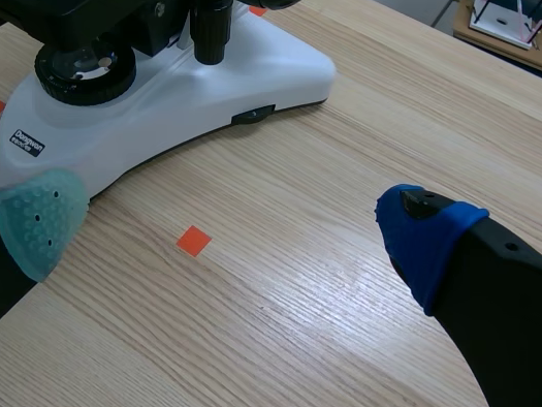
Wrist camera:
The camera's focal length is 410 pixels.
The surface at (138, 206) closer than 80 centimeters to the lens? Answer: Yep.
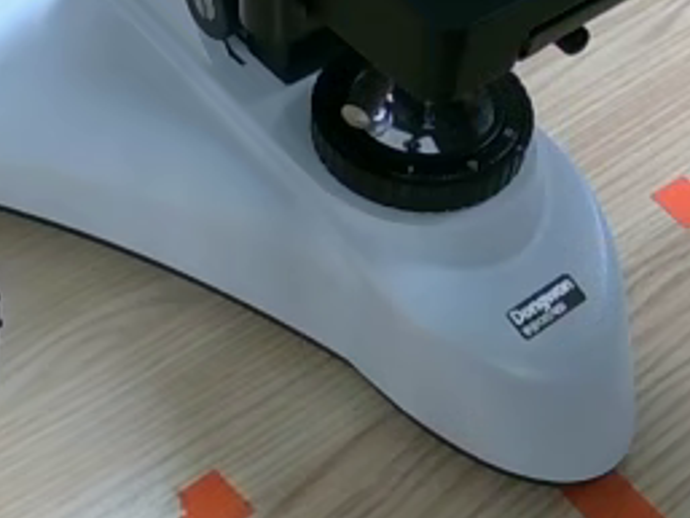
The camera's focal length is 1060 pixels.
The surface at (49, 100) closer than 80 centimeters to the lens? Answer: Yep.
